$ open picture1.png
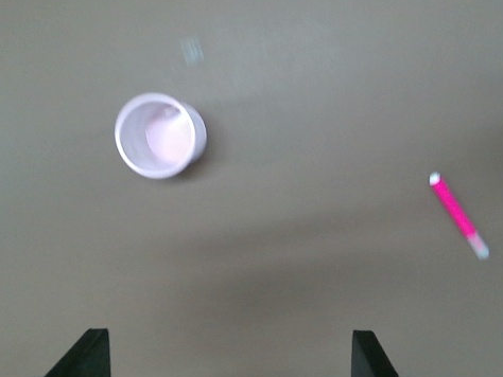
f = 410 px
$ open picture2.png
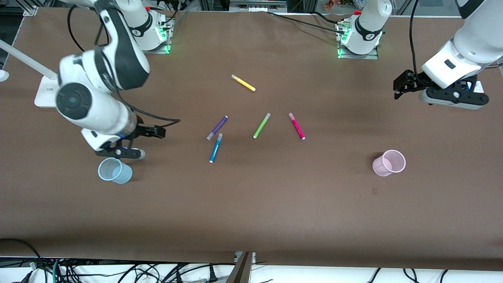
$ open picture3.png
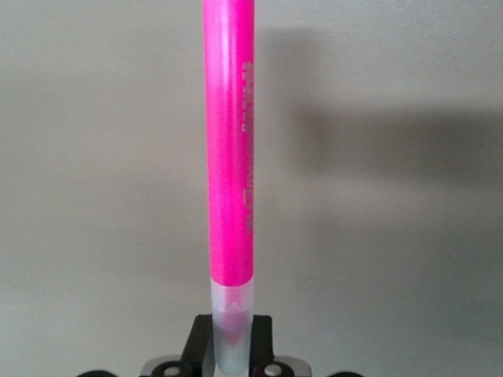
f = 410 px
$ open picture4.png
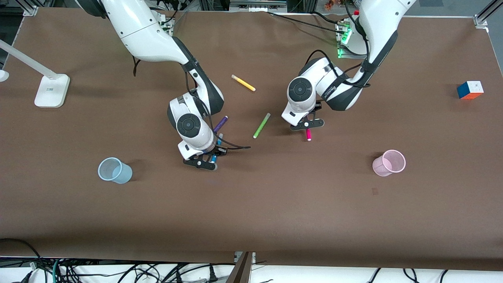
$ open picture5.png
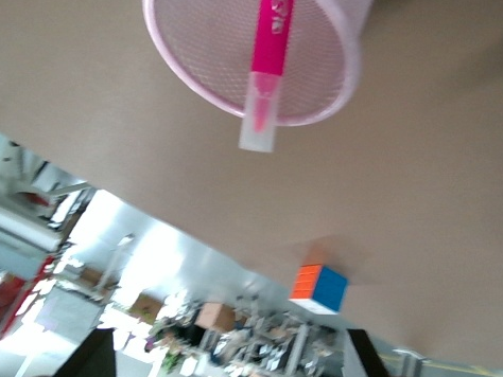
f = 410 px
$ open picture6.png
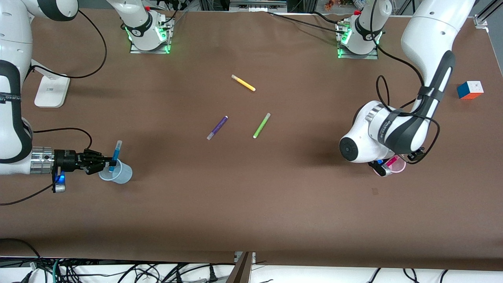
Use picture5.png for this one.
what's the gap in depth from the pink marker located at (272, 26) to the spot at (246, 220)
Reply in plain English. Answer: Subtracting the depth of the pink marker located at (272, 26) from that of the spot at (246, 220) gives 44.7 centimetres.
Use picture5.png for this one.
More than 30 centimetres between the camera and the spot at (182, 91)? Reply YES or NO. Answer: YES
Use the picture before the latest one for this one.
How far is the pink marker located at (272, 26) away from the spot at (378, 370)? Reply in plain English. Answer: The 3D distance between the pink marker located at (272, 26) and the spot at (378, 370) comes to 12.4 centimetres.
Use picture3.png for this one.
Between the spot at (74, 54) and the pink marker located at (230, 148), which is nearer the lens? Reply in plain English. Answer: Between the spot at (74, 54) and the pink marker located at (230, 148), the nearer to the camera turns out to be the pink marker located at (230, 148).
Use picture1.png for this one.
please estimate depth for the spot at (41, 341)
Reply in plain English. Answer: The range from the camera to the spot at (41, 341) is 59.4 centimetres.
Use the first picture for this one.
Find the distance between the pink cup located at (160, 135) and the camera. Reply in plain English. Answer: In camera coordinates, the pink cup located at (160, 135) has a depth of 53.3 centimetres.
